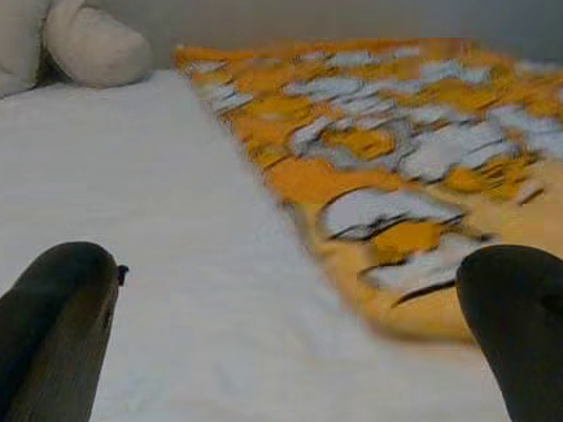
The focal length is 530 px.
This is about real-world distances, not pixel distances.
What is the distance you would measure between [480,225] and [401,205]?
0.08 m

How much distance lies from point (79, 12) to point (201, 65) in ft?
0.88

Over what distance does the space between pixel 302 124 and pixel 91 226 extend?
37.1 cm

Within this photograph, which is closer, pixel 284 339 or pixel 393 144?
pixel 284 339

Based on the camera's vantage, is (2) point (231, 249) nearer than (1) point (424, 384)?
No

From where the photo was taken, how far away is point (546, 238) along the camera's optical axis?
1.519 ft

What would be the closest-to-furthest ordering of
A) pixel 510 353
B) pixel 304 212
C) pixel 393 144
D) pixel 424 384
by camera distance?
pixel 510 353 → pixel 424 384 → pixel 304 212 → pixel 393 144

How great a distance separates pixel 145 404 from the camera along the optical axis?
0.32 metres

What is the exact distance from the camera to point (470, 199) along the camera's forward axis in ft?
1.79

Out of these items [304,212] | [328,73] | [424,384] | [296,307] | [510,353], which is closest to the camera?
[510,353]

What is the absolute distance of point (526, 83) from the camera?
972 mm

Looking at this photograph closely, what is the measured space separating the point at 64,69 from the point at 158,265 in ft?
2.39

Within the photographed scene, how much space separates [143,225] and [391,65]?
0.78m

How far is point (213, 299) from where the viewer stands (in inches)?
16.40

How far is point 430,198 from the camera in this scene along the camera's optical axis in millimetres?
555

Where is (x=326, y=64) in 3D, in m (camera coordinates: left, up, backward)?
(-0.095, 0.315, -1.149)

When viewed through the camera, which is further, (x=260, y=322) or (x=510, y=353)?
(x=260, y=322)

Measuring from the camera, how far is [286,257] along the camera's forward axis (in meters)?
0.47

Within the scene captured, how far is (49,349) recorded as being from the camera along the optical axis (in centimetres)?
6.7

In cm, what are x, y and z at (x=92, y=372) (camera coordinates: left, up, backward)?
(3.3, -2.8, -8.9)

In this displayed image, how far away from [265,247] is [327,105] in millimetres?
447

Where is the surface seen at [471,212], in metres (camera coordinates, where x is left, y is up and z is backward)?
(-0.182, -0.002, -0.517)

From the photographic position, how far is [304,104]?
0.87 metres
